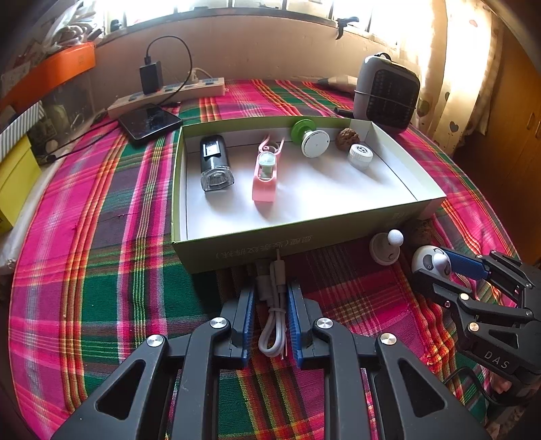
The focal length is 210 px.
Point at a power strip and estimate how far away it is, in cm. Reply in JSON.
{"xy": [168, 92], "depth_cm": 29.9}
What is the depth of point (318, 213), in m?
0.165
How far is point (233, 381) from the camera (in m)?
0.092
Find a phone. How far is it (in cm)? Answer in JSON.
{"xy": [148, 122], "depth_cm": 24.2}
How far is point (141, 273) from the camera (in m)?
0.123
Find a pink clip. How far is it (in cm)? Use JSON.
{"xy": [265, 172], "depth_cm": 16.4}
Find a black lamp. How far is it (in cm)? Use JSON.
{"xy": [214, 162], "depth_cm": 16.1}
